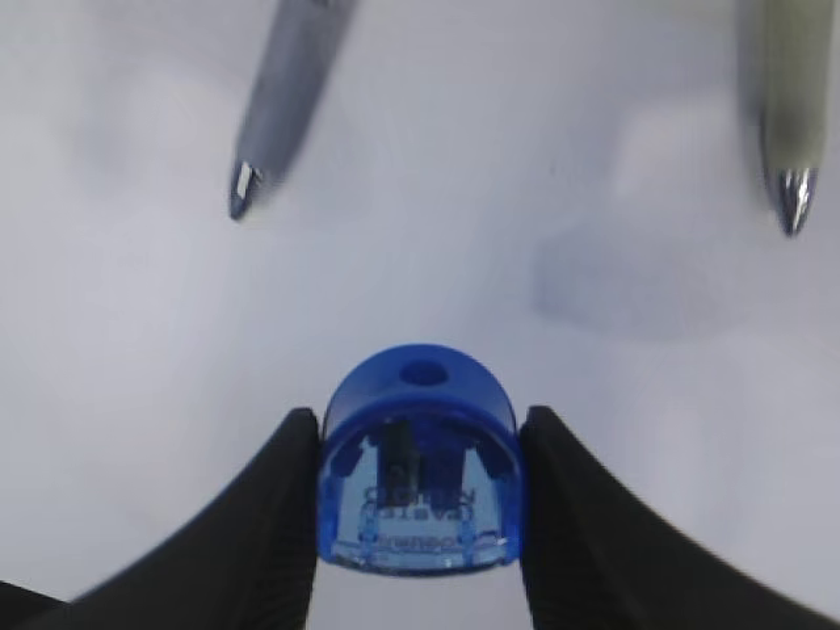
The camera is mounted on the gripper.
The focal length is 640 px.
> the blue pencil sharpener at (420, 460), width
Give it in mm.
32mm.
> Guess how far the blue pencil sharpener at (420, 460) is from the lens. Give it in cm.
10.3cm.
